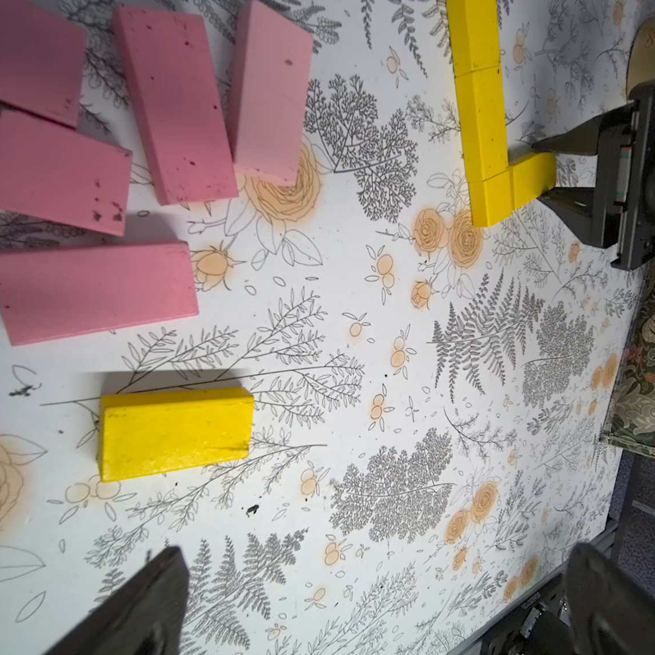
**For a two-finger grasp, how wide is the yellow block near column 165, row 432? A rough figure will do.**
0.03 meters

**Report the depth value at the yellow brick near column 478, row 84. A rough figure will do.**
0.24 meters

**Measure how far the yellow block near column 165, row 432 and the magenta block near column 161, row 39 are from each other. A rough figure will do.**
0.14 meters

